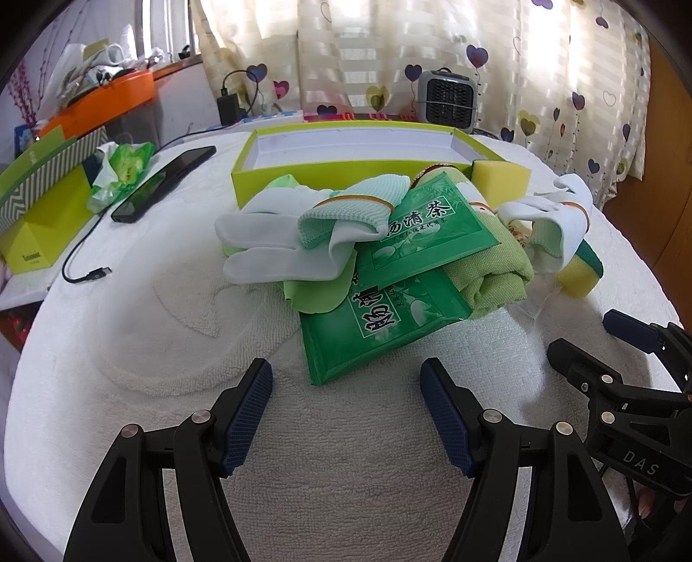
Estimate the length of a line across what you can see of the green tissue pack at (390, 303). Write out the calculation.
True size: about 7.4 cm
Edge pixels: (304, 344), (447, 277)
Size in pixels = sqrt((447 - 304)^2 + (344 - 277)^2) = 158 px
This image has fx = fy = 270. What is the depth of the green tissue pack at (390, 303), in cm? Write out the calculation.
Distance from the camera = focal length * true size / size in pixels = 270 * 7.4 / 158 = 12.6 cm
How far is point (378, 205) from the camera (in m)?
0.133
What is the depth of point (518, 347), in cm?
12.4
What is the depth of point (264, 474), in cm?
8.6
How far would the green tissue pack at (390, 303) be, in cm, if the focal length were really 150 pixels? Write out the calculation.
Distance from the camera = focal length * true size / size in pixels = 150 * 7.4 / 158 = 7.0 cm
